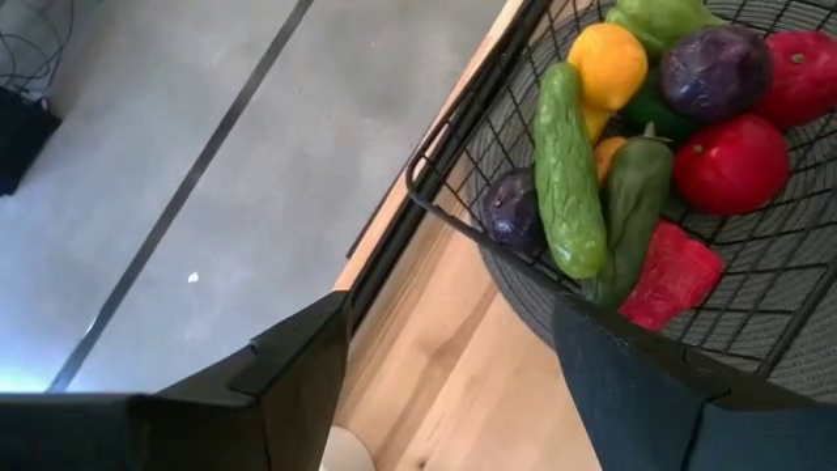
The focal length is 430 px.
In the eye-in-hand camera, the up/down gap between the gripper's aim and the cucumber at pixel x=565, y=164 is 0.6 cm up.
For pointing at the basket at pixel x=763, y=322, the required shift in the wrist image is down.
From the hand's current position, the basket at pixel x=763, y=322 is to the right.
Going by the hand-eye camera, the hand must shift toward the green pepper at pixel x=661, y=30 up.
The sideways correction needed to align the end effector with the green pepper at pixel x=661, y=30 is 16.9 cm to the right.
